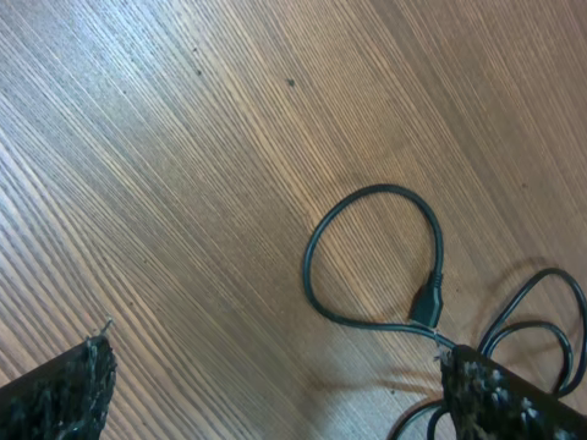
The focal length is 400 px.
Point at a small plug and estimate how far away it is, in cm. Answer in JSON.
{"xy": [427, 303], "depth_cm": 32.1}
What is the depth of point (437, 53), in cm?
29.2
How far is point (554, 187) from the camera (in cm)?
33.5
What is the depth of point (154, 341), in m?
0.274
